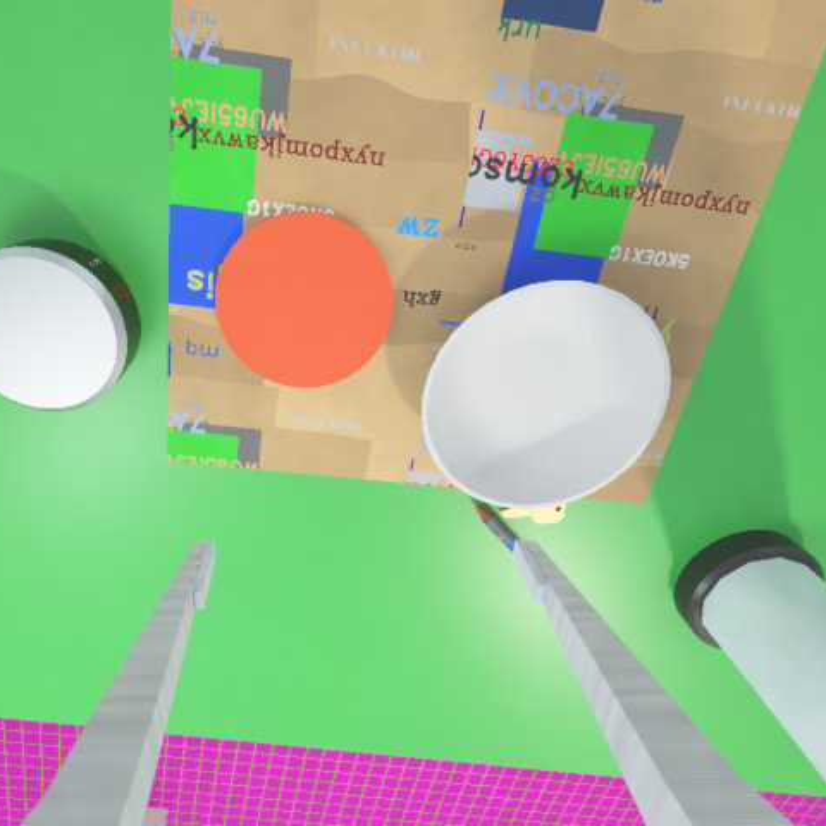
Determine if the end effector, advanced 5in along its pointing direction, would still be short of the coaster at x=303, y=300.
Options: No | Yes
Yes
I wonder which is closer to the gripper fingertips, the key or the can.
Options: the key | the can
the can
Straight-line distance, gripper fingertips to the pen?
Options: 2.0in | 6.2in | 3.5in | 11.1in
11.1in
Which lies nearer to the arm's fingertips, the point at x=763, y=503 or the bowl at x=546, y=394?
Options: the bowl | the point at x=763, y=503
the bowl
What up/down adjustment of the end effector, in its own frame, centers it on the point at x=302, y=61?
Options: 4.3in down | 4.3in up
4.3in up
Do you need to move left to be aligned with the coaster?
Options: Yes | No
Yes
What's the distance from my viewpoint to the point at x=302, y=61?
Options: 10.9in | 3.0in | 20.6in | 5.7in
10.9in
